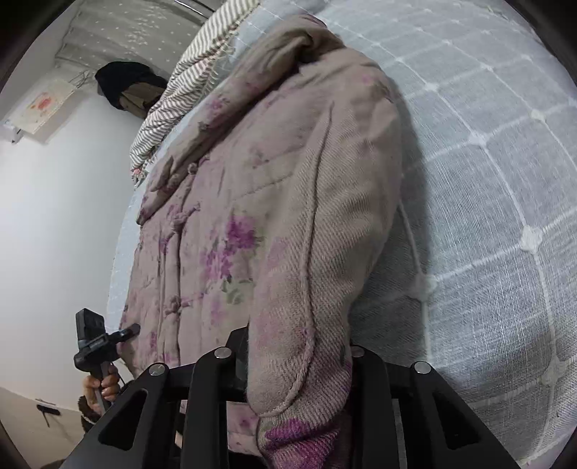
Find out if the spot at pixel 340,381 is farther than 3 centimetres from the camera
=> yes
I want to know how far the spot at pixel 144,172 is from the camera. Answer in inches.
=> approximately 41.3 inches
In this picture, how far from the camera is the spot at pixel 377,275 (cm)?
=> approximately 12.5 centimetres
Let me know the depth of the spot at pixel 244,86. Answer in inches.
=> approximately 8.4 inches
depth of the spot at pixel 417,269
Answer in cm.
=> approximately 10.9 centimetres
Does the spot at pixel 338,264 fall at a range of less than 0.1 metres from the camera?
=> yes
